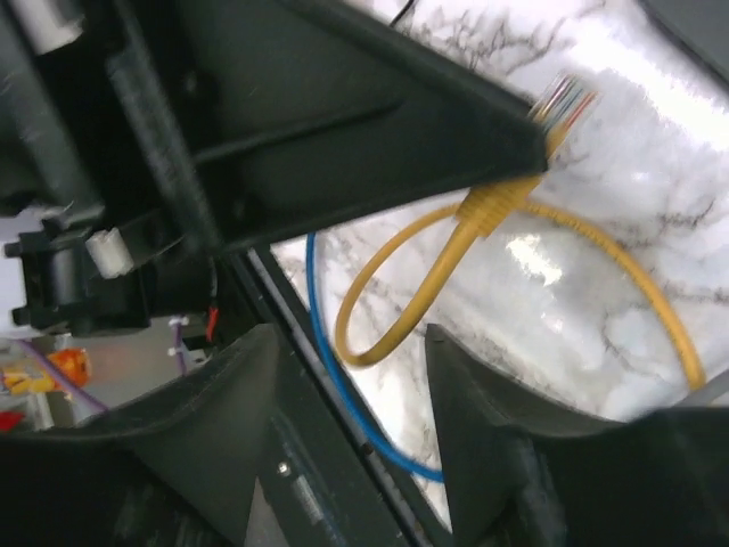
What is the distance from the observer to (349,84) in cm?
10.0

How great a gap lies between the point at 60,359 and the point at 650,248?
0.776 m

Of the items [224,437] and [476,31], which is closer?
[224,437]

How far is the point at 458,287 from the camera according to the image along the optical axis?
0.818 feet

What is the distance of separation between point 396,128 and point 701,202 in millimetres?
142

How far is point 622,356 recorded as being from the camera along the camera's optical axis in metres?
0.195

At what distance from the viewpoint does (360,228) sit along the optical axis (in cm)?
29.8

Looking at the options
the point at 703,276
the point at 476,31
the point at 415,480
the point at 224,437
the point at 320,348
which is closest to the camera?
the point at 224,437

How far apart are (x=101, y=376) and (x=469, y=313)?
63.4 centimetres

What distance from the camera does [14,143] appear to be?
104 millimetres

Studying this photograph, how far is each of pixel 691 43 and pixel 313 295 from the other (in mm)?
249

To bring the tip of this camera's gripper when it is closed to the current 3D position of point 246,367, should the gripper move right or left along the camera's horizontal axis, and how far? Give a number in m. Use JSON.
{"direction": "left", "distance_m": 0.024}

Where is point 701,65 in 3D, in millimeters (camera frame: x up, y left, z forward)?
(81, -128, 170)

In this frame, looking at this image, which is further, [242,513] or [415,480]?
[415,480]

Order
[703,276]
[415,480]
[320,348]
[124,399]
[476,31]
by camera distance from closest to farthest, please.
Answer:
1. [703,276]
2. [476,31]
3. [415,480]
4. [320,348]
5. [124,399]

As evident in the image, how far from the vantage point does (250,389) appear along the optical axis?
0.114 m

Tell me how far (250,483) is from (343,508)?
0.777 ft

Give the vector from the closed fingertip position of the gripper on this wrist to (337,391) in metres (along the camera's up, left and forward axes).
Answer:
(-0.064, 0.016, 0.175)

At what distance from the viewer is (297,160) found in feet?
0.357

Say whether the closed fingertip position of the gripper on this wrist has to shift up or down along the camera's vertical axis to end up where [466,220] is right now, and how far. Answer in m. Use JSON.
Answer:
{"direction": "up", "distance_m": 0.034}

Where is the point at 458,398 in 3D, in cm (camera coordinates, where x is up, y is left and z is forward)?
(-2.7, -2.0, 9.8)

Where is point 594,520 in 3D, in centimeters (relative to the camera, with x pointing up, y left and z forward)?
(-2.6, -2.4, 4.7)

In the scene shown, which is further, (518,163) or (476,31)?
(476,31)

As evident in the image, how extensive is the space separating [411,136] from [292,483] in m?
0.333

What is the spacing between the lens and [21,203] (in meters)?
0.128

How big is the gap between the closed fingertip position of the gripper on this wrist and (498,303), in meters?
0.113

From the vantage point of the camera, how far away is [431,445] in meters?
0.268
